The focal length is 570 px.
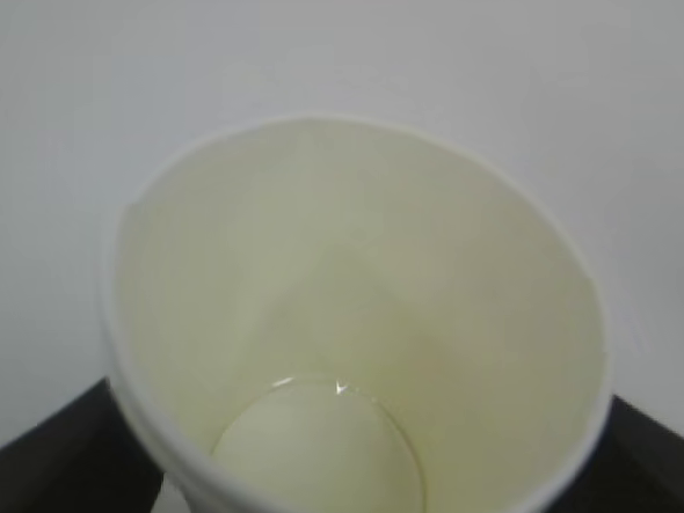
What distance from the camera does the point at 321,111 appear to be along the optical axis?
0.260 metres

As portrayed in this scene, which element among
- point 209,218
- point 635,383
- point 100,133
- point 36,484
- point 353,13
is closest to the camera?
point 36,484

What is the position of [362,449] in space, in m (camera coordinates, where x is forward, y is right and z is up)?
(0.142, 0.005, -0.047)

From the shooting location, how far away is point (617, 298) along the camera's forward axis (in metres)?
0.197

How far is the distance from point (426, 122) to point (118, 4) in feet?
0.623

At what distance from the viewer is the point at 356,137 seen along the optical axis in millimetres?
100

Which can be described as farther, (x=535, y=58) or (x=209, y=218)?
(x=535, y=58)

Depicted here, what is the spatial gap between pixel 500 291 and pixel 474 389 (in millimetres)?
22

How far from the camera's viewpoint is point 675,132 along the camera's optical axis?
0.282 meters

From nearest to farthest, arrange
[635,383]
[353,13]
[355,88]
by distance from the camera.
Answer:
[635,383], [355,88], [353,13]

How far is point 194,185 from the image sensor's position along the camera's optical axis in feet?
0.307

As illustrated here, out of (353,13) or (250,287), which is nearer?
(250,287)

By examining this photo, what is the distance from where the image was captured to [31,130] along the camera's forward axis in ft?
0.739

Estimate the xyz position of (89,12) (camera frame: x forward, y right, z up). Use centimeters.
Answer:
(30.5, -13.6, 13.2)

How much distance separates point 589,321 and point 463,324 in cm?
3.2

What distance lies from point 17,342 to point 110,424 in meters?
0.094

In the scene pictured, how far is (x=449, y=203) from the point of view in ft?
0.330

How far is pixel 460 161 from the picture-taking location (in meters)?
0.096

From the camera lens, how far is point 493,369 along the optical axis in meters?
0.101

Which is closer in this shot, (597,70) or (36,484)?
(36,484)

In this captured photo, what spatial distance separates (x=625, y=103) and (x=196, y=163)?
275 millimetres

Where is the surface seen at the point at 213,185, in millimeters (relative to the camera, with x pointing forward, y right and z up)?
(96, -22, 12)

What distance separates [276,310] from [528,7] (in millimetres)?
341
